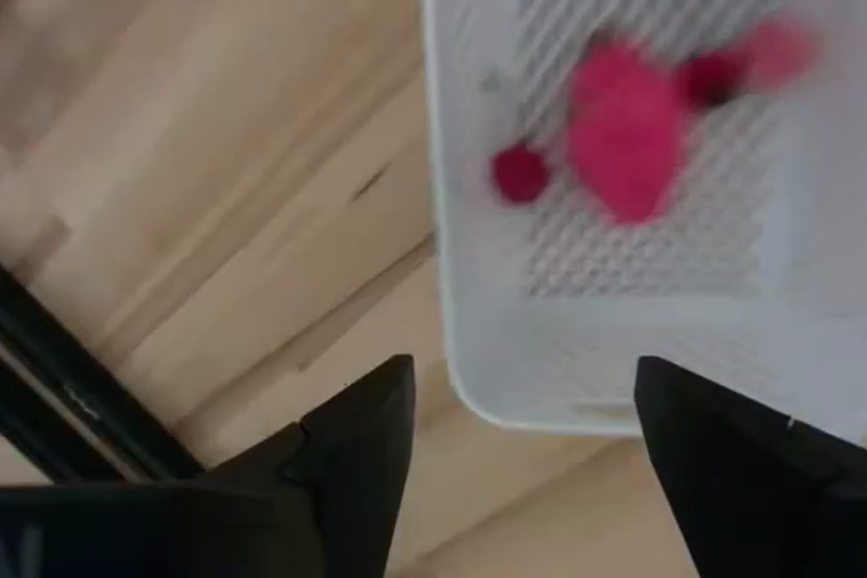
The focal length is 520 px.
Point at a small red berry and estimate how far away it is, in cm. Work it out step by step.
Pixel: (519, 162)
Edge pixels: (509, 149), (534, 200)
Size in pixels = sqrt((534 - 509)^2 + (200 - 149)^2) = 57 px
True size ≈ 2.5 cm
Distance from the camera = focal length * true size / size in pixels = 520 * 2.5 / 57 = 22.8 cm
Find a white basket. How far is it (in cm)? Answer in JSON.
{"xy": [784, 288], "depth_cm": 23.9}
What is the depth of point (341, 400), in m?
0.08
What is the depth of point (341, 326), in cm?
27.9
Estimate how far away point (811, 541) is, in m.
0.06
